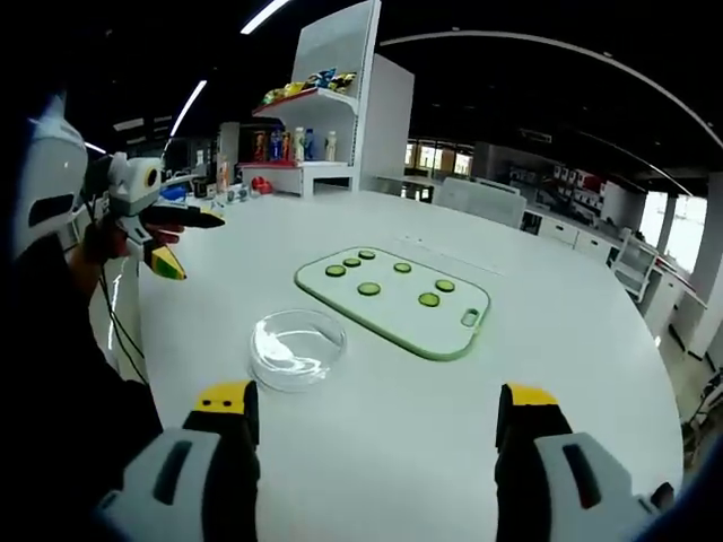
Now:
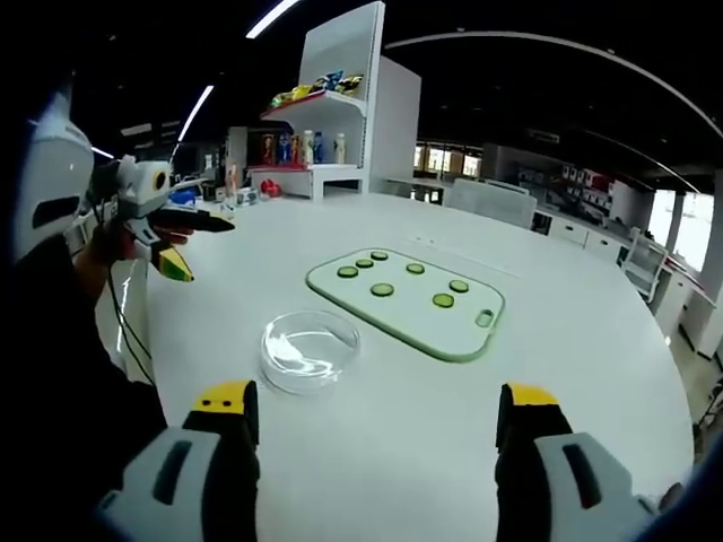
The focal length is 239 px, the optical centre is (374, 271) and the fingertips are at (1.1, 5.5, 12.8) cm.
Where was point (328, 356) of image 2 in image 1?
[316, 354]
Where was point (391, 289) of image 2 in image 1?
[378, 288]
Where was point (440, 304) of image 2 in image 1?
[425, 303]
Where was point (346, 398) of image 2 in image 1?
[337, 396]
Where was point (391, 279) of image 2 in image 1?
[378, 278]
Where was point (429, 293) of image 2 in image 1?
[416, 292]
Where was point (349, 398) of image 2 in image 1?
[340, 396]
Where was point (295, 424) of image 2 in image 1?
[289, 422]
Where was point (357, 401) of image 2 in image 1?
[345, 398]
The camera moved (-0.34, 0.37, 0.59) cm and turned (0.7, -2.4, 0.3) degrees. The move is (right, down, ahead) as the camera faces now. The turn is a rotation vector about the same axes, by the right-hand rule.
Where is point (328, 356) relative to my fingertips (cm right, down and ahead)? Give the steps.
In image 1: (316, 354)
Lens distortion: small
Without the rotation = (316, 354) rotated by (-0.7, 2.4, -0.3) degrees = (327, 357)
Shift in x = 327 - 328 = -1 px, too small to triangulate
Estimated depth ≈ 23.4 cm
Right of the camera ≈ -4.8 cm
Down from the camera ≈ 8.8 cm
From the fingertips = (right, down, depth) - fingertips = (-4.8, 8.8, 23.4) - (1.1, 5.5, 12.8) = (-5.9, 3.3, 10.6) cm
If I closed now, would that point be between the fingertips? no
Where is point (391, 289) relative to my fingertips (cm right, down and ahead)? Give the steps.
In image 1: (378, 288)
Lens distortion: small
Without the rotation = (378, 288) rotated by (-0.7, 2.4, -0.3) degrees = (388, 291)
Shift in x = 388 - 391 = -3 px, too small to triangulate
Estimated depth ≈ 34.8 cm
Right of the camera = (x - centre x) * depth / focal length = (391 - 374) * 34.8 / 239 = 2.5 cm
Down from the camera = (y - centre y) * depth / focal length = (289 - 271) * 34.8 / 239 = 2.6 cm
From the fingertips = (right, down, depth) - fingertips = (2.5, 2.6, 34.8) - (1.1, 5.5, 12.8) = (1.4, -2.9, 22.0) cm
If I closed now, would that point be between the fingertips? no
